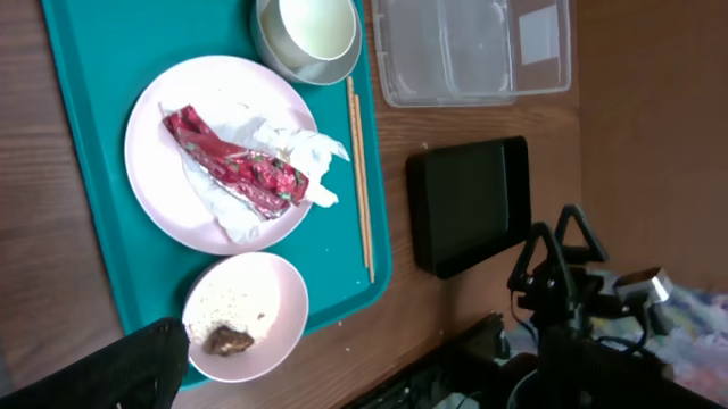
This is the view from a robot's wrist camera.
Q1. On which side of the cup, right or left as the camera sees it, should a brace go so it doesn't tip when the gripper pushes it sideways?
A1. Left

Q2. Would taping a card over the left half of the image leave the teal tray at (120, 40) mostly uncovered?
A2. No

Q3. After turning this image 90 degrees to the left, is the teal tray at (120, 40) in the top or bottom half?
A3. Bottom

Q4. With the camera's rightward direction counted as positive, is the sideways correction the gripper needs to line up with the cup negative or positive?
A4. Negative

